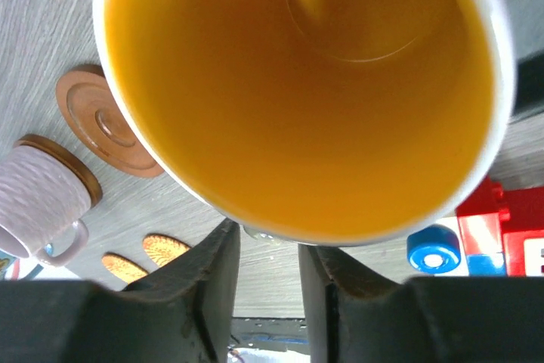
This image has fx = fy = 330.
From the tips of the fingers, how far is it to the yellow mug? around 55 mm
How far are the fingers' ends from the white cup near [28, 200]? around 299 mm
